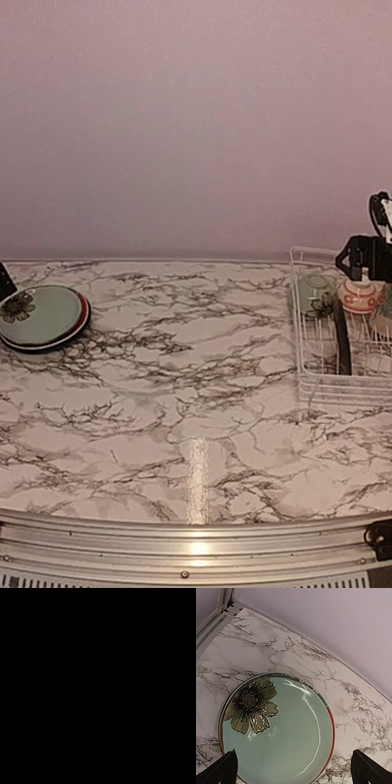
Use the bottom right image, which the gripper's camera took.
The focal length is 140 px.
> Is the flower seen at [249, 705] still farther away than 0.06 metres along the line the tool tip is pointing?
Yes
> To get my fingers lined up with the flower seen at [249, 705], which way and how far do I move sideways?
Left by 0.069 metres
